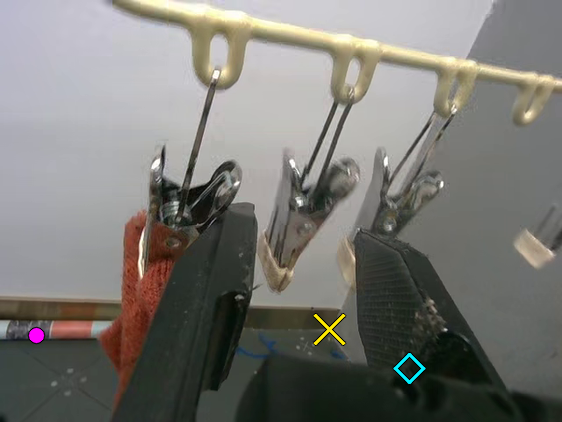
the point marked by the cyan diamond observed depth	6.7 centimeters
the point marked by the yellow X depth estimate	109.1 centimeters
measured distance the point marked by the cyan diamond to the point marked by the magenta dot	102.9 centimeters
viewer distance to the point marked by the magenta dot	84.3 centimeters
